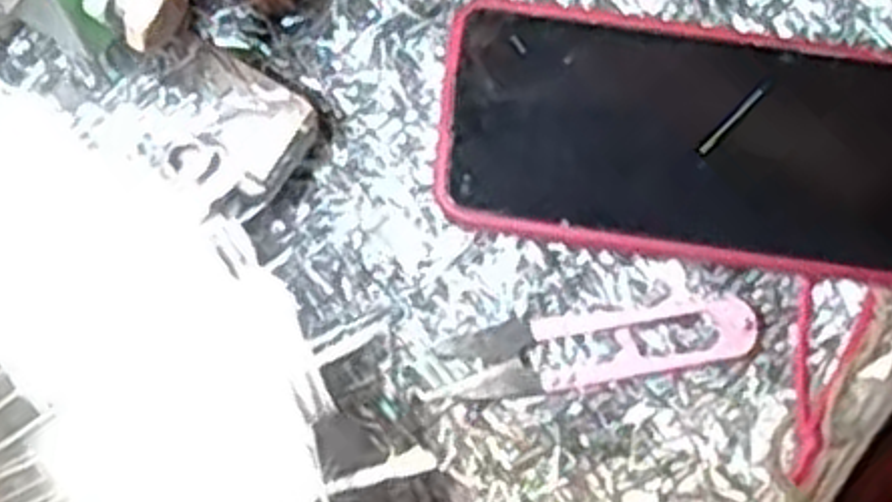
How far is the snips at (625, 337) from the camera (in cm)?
41.1
